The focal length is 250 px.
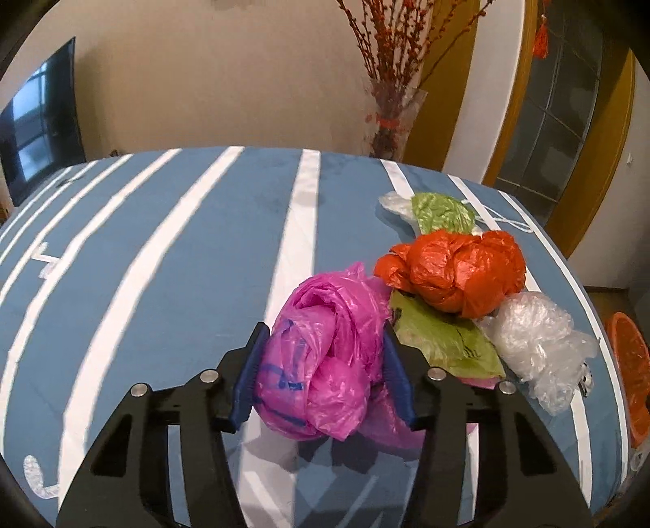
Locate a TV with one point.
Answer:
[37,138]

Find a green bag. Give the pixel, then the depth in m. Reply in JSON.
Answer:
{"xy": [443, 337], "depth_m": 0.126}

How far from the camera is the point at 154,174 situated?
312 millimetres

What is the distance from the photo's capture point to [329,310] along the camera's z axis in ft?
0.35

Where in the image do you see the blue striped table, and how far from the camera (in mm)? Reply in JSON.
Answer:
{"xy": [183, 243], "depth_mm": 211}

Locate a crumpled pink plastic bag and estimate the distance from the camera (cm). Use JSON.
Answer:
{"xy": [325, 358], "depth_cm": 9.4}

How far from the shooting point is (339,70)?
55.9cm

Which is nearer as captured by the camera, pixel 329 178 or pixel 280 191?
pixel 280 191

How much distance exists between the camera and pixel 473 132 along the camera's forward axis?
674 mm

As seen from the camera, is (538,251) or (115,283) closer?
(115,283)

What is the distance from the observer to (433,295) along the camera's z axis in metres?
0.14

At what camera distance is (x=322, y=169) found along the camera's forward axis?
0.34 metres

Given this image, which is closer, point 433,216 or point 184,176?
point 433,216

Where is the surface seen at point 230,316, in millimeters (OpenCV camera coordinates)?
(-67, 35, 166)

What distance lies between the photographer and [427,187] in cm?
34.9

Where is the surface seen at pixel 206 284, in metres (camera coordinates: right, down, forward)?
(-0.093, 0.014, 0.183)

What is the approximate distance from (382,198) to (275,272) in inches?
5.85

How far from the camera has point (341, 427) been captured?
0.07 m

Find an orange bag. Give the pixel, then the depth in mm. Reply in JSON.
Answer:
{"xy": [455, 272], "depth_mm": 137}

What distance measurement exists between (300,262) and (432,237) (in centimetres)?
10.8

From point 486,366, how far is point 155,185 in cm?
41.6

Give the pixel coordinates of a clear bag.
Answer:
(536, 345)

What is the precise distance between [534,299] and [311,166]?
1.054ft
